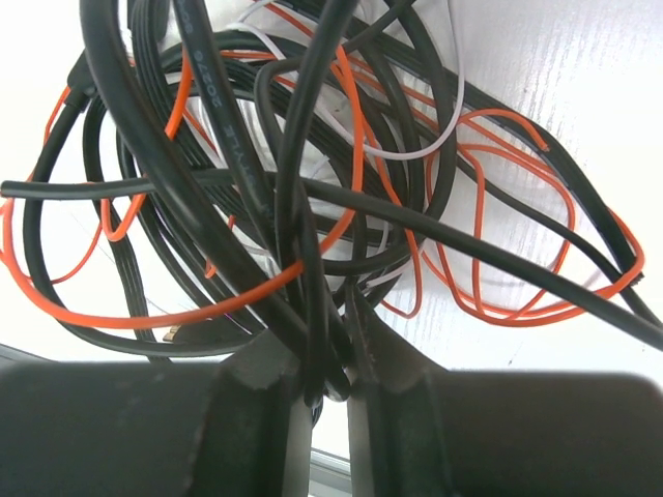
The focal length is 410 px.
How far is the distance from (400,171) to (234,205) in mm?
64

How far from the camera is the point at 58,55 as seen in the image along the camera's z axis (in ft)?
0.590

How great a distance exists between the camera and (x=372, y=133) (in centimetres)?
14.5

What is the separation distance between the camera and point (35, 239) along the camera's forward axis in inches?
5.65

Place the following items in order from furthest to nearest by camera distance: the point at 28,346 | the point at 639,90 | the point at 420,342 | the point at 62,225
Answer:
the point at 28,346 > the point at 62,225 > the point at 420,342 > the point at 639,90

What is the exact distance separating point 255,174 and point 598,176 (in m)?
0.116

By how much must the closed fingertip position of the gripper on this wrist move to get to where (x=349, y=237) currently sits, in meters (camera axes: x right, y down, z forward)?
(0.008, -0.024, 0.014)

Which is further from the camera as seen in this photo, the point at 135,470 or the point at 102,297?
the point at 102,297

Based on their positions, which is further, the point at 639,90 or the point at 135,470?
the point at 639,90

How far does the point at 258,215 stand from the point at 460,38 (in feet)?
0.312

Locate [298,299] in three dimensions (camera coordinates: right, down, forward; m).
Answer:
(-0.008, 0.011, 0.096)

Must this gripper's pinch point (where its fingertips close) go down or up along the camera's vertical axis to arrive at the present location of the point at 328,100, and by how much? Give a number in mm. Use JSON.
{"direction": "up", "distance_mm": 75}

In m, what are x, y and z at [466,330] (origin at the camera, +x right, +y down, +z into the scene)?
(0.056, 0.032, 0.170)

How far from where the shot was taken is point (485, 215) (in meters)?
0.150

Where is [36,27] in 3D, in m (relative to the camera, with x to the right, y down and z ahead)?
(-0.131, -0.101, 0.178)

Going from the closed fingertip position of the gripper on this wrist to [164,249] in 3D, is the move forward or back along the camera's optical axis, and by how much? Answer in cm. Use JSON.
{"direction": "forward", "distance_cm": 2.5}

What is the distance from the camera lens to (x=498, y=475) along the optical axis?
0.029 meters

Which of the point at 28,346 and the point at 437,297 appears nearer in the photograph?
the point at 437,297

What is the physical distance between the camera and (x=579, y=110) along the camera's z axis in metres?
0.130

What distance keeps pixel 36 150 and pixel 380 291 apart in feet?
0.616

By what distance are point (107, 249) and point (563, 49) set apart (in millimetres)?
221

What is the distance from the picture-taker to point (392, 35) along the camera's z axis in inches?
5.36

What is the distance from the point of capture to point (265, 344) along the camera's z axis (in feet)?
0.304

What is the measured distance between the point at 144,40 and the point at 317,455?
0.711ft

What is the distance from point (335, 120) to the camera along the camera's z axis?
14.7 cm

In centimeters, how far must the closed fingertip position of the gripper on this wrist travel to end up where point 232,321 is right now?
5.2

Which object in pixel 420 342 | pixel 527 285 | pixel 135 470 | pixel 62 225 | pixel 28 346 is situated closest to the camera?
pixel 135 470
